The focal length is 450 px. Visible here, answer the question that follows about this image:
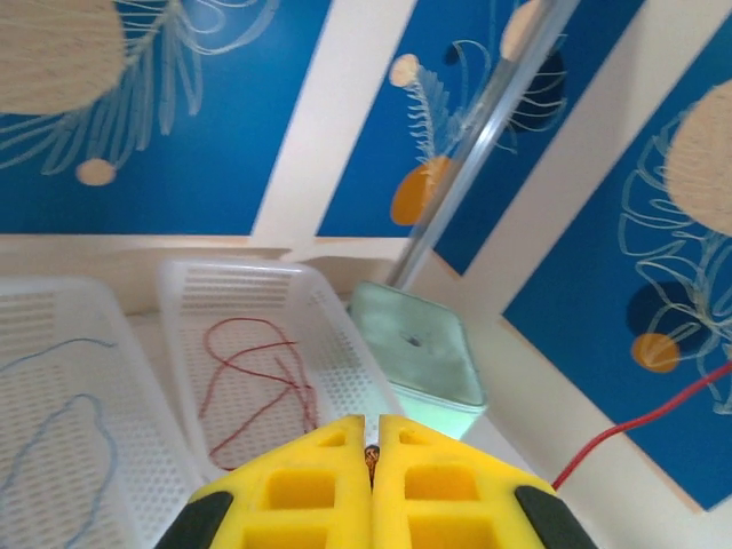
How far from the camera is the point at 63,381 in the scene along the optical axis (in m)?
0.520

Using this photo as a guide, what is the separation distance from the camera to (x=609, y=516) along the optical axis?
732 mm

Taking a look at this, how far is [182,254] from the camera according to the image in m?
0.661

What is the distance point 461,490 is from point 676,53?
2.618 feet

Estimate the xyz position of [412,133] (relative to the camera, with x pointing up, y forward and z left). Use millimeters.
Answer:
(241, 770, -78)

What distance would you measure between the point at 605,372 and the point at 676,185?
30.6 cm

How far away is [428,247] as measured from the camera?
0.972 m

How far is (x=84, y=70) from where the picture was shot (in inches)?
17.55

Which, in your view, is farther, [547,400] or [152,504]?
[547,400]

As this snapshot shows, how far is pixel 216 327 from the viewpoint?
0.691 meters

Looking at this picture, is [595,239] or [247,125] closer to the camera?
[247,125]

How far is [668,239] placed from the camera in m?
0.659

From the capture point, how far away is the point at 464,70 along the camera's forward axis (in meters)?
0.744

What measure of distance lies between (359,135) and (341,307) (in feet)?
0.887

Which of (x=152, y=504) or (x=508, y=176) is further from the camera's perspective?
(x=508, y=176)

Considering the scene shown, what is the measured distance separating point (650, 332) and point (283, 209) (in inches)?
23.56

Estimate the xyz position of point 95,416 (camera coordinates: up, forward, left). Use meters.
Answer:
(-0.159, 0.494, 0.301)
